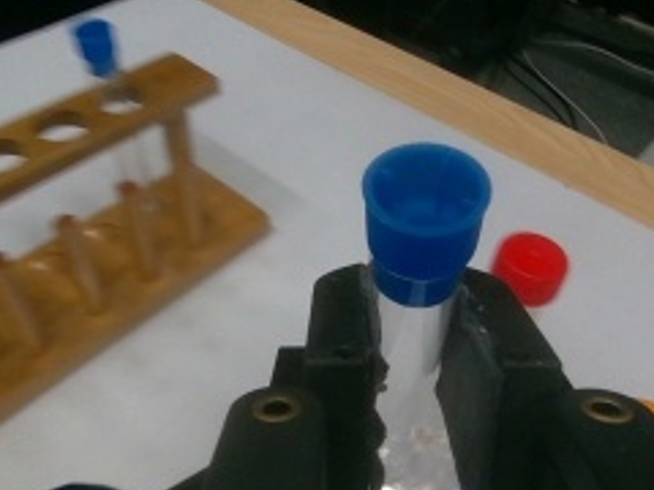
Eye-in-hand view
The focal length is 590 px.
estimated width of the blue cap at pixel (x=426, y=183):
12 mm.
